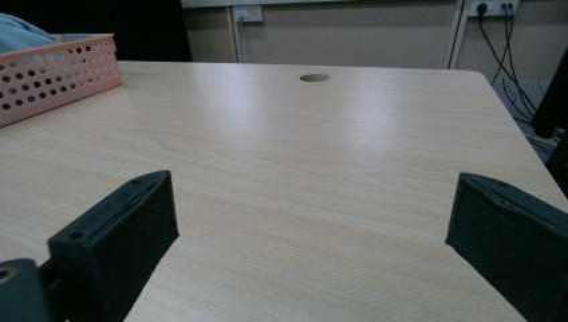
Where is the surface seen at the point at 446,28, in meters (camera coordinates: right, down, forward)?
(0.775, -0.630, 1.363)

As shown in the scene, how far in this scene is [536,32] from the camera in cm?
123.7

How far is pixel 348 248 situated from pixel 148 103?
1.204ft

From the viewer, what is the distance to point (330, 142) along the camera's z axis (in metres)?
0.283

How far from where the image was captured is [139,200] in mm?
73

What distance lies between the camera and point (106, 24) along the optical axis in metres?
1.154

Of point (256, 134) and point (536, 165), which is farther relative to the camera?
point (256, 134)

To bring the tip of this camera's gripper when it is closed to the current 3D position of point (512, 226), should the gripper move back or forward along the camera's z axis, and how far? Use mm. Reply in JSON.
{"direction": "back", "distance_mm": 42}

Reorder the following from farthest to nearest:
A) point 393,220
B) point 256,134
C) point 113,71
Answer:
point 113,71 → point 256,134 → point 393,220

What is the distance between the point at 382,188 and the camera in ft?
0.714

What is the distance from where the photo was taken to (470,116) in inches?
12.48

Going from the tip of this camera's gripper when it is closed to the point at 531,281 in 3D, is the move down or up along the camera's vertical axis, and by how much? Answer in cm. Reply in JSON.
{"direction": "down", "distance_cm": 2.0}

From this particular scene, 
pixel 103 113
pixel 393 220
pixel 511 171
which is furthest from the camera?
pixel 103 113

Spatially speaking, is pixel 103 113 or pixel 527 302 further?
pixel 103 113

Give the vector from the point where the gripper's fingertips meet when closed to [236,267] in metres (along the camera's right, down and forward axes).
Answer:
(-0.035, 0.052, 0.052)

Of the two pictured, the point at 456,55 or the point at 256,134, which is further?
the point at 456,55

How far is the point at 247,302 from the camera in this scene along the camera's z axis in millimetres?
146

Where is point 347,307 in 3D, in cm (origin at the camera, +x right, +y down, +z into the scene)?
(3.1, 7.1, 14.0)

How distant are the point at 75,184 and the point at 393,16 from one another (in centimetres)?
155.5

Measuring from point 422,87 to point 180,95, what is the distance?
1.161 ft

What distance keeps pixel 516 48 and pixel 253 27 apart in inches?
51.83

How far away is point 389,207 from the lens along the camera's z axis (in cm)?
19.9

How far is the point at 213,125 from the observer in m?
0.336

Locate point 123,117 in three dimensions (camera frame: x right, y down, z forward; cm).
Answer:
(-20.9, -5.9, 38.0)

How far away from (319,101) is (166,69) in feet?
1.206

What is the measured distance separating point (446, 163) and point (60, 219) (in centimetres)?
30.3

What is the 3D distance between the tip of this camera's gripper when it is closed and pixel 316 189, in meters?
0.111
